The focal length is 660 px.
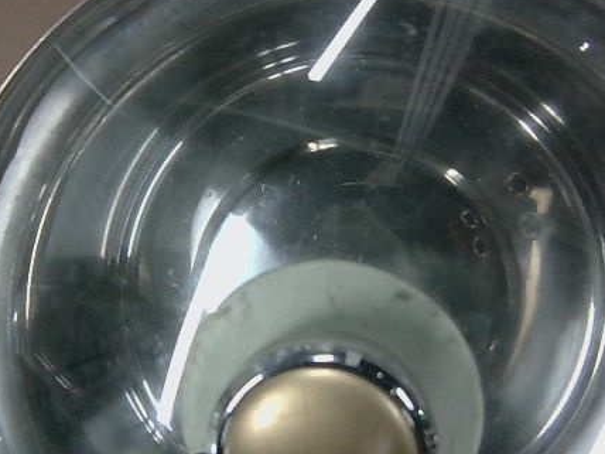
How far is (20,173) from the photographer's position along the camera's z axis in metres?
0.18

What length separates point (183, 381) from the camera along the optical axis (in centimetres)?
15.3

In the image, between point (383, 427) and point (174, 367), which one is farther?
point (174, 367)

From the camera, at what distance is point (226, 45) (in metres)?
0.20

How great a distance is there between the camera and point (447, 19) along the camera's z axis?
0.19 m

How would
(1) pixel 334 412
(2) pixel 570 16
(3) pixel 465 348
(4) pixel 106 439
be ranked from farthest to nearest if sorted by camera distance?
(4) pixel 106 439, (2) pixel 570 16, (3) pixel 465 348, (1) pixel 334 412

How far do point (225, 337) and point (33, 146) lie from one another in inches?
3.39

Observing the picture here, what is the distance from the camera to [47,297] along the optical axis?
19.6 cm

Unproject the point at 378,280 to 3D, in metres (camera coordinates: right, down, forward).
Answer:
(0.016, 0.011, 0.137)

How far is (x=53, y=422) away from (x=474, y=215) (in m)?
0.17

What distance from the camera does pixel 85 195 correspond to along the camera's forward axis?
198mm

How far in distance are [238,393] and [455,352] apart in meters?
0.05

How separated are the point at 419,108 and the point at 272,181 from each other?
0.06m

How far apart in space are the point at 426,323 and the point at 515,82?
94mm

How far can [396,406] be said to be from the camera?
0.12 m

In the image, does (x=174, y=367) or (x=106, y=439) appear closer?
(x=106, y=439)

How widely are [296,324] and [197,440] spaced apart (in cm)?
3.8

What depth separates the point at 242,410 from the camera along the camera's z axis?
123 millimetres

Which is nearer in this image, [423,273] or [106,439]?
[106,439]

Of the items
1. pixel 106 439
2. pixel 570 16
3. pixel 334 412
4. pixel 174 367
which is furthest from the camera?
pixel 174 367

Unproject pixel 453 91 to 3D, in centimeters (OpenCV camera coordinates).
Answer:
(4.7, -4.3, 21.2)

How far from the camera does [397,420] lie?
12.1cm

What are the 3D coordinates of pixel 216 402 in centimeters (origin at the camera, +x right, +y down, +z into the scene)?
(-1.7, 3.5, 13.0)
